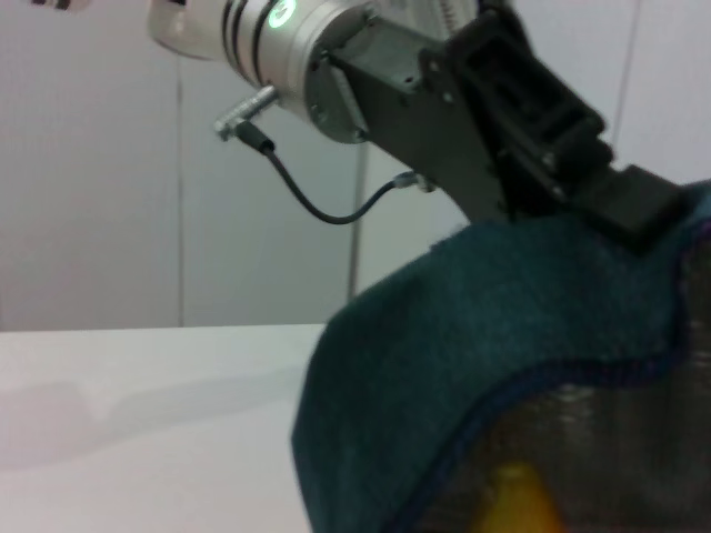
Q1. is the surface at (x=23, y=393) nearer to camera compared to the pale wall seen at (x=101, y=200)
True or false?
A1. true

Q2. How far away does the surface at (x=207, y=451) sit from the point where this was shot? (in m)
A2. approx. 0.496m

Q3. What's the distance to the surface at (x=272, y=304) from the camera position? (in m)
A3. approx. 1.317m

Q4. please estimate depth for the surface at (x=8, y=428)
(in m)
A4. approx. 0.499m

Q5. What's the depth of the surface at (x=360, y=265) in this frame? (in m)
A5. approx. 1.248m

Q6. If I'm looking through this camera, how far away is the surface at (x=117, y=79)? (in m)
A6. approx. 1.170m

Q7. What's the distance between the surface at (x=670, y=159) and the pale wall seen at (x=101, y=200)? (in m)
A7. approx. 0.997m

